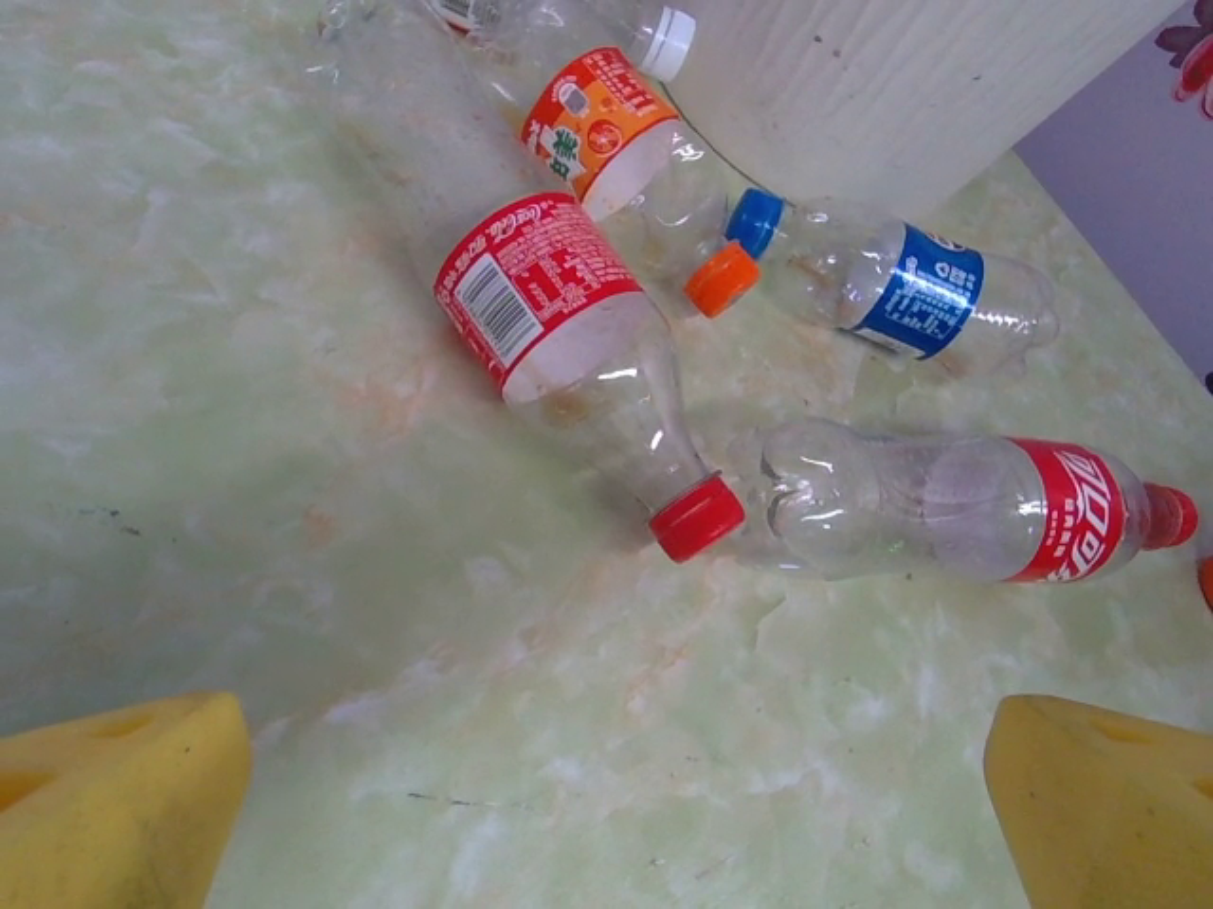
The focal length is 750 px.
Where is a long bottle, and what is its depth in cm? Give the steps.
Position in the image: (541, 298)
Edge pixels: (454, 323), (590, 223)
Size in the image = √((590 - 454)² + (323 - 223)²) = 169 px
True size ≈ 5.8 cm
Distance = focal length · true size / size in the image = 750 · 5.8 / 169 = 25.7 cm
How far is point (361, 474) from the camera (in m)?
0.247
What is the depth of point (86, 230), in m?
0.247
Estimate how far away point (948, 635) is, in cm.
31.5
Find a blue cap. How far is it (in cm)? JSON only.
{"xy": [760, 209], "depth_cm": 34.1}
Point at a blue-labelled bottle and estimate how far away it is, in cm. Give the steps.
Position in the image: (848, 266)
Edge pixels: (729, 227), (1049, 340)
Size in the image = √((1049 - 729)² + (340 - 227)²) = 339 px
True size ≈ 15.7 cm
Distance = focal length · true size / size in the image = 750 · 15.7 / 339 = 34.7 cm
